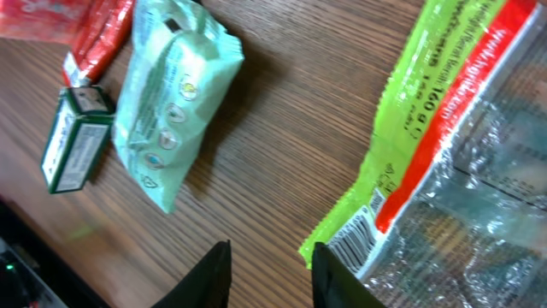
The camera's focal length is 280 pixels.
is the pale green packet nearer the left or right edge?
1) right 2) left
2)
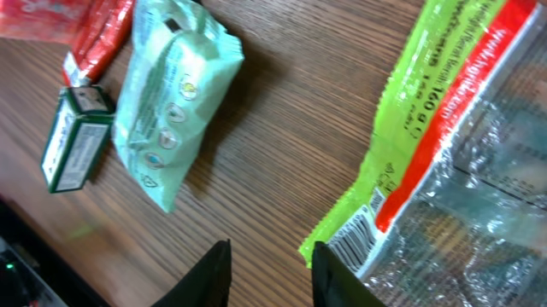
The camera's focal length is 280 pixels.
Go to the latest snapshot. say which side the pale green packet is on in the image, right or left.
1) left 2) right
1)
